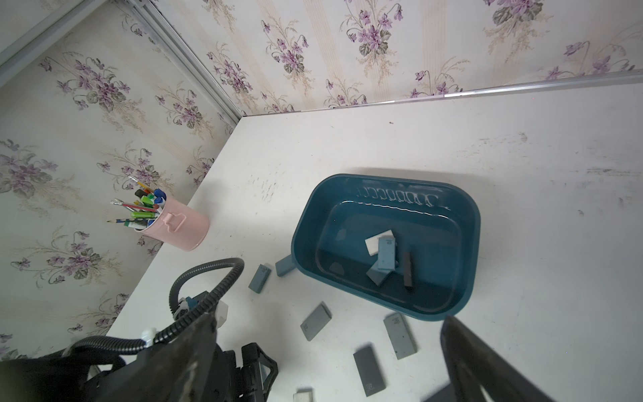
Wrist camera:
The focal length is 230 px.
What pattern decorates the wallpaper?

The wallpaper has sprigs of purple flowers with leaves on a pale background.

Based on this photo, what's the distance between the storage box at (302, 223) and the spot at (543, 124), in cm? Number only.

41.1

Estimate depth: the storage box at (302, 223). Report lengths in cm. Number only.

37.2

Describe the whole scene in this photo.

A white table stands against walls with floral wallpaper, and a dark teal bin sits on it with a few small pieces inside. More flat grey pieces lie around the bin, and a pink cup full of pens and pencils stands to the left. Dark gripper parts and a ribbed black cable show at the bottom of the view.

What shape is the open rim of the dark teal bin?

A rounded rectangle

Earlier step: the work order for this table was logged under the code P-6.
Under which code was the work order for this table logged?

P-6

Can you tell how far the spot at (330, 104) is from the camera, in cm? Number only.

62.3

